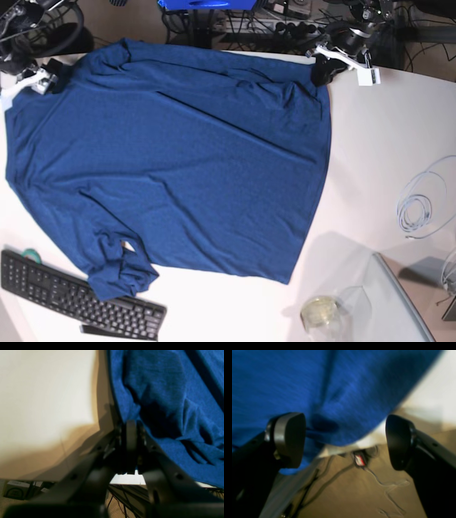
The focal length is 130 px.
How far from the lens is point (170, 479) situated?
0.189 feet

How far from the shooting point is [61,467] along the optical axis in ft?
0.393

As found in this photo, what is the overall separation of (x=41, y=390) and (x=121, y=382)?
74 millimetres

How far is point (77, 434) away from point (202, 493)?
0.353ft

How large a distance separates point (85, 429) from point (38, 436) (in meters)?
0.040

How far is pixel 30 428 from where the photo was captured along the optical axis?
115 mm

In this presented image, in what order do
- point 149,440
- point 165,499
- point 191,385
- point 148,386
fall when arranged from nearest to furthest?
point 165,499 < point 149,440 < point 148,386 < point 191,385

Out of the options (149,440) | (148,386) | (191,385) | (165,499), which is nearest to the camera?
(165,499)

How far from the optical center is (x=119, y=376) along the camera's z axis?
130 mm

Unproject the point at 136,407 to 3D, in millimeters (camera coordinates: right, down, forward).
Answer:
(26, -28, 131)

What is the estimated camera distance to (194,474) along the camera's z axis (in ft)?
0.511

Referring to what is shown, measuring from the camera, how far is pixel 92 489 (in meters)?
0.070

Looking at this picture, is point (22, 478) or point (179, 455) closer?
point (22, 478)

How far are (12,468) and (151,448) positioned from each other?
0.357 ft

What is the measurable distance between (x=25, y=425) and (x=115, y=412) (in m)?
0.081

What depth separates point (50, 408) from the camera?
12.1 centimetres

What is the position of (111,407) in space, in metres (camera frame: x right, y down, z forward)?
(0.000, -0.028, 0.138)

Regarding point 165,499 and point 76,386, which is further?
point 76,386

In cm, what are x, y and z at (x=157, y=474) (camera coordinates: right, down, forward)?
(2.6, 2.3, 6.9)

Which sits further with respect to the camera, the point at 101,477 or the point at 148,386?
the point at 148,386

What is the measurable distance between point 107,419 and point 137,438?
0.165ft

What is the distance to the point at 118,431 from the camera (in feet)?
0.333

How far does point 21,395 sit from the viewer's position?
11.5cm
